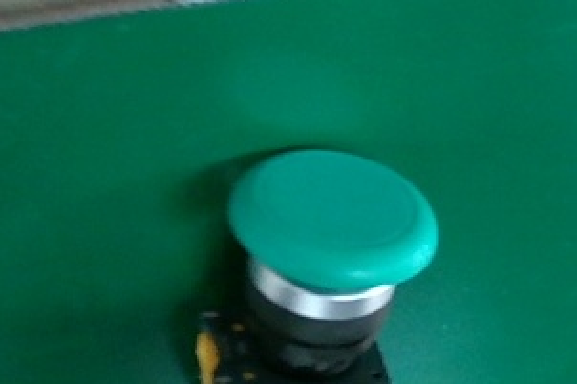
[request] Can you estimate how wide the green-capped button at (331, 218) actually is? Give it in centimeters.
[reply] 3.9 cm
